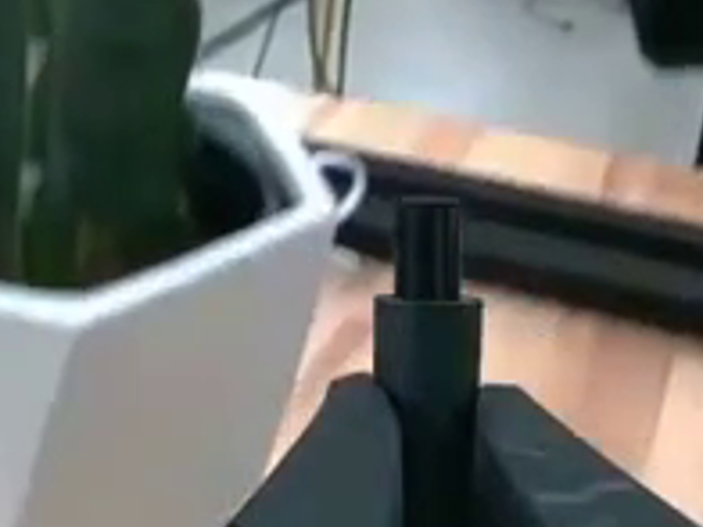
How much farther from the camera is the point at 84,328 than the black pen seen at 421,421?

approximately 0.124 m

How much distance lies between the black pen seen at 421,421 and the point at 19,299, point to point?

approximately 0.143 m

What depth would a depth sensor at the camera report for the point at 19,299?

approximately 0.224 m

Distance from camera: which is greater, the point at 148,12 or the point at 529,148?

the point at 529,148

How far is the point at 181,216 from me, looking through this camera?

approximately 0.289 m

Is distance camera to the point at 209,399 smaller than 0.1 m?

no

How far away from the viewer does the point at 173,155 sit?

approximately 0.278 m

